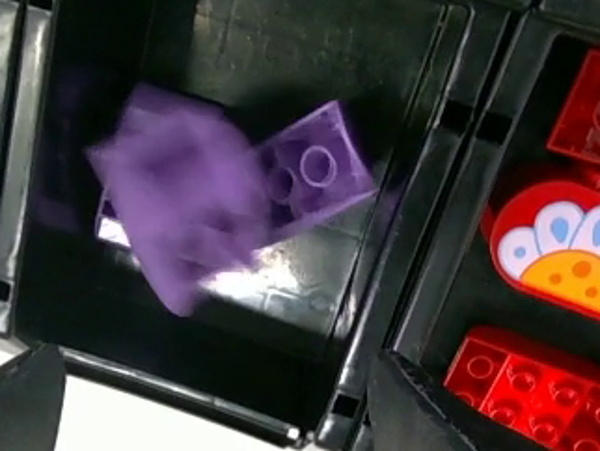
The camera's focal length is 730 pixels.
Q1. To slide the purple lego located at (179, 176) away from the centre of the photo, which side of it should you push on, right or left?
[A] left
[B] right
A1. [B] right

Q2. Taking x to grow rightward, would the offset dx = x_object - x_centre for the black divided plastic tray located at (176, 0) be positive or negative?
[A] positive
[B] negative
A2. [B] negative

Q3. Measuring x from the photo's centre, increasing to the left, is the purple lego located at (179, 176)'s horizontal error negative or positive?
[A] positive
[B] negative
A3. [A] positive

